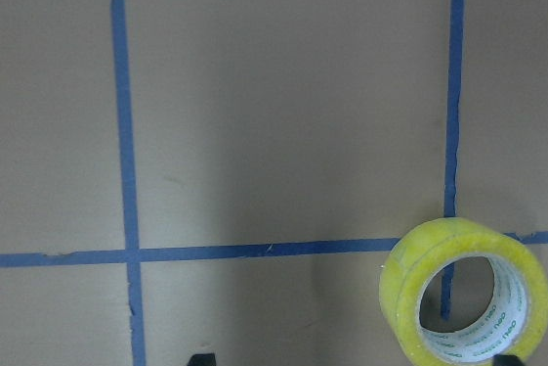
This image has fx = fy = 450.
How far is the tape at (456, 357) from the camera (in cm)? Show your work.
True size: about 10.8 cm
Edge pixels: (397, 338), (532, 254)
Apparent size = sqrt((532 - 397)^2 + (338 - 254)^2) = 159 px
Depth = focal length * true size / apparent size = 450 * 10.8 / 159 = 30.6 cm
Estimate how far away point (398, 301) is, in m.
0.31
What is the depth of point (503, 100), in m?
0.34
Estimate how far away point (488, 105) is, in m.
0.34
